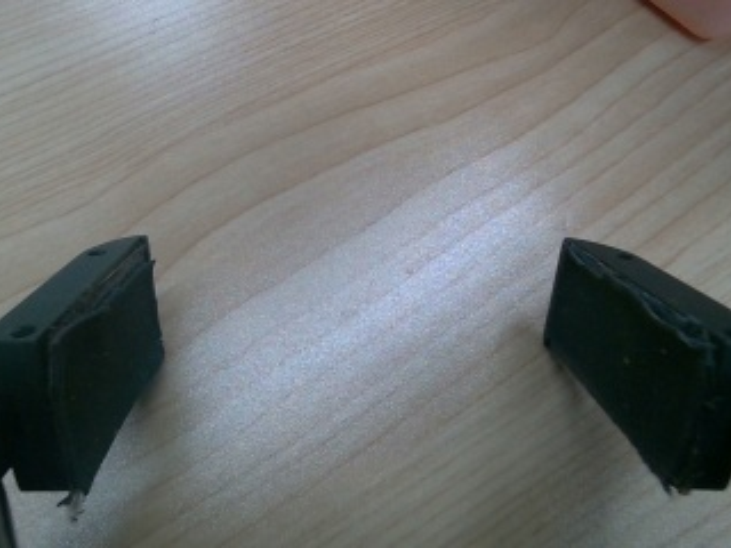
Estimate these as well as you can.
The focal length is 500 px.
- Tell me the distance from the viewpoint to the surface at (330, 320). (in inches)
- 4.2 in
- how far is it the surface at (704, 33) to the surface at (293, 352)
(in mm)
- 151 mm
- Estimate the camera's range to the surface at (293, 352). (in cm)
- 10.2 cm
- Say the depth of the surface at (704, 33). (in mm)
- 152 mm
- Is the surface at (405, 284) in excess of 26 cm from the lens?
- no
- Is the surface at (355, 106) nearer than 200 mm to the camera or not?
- yes
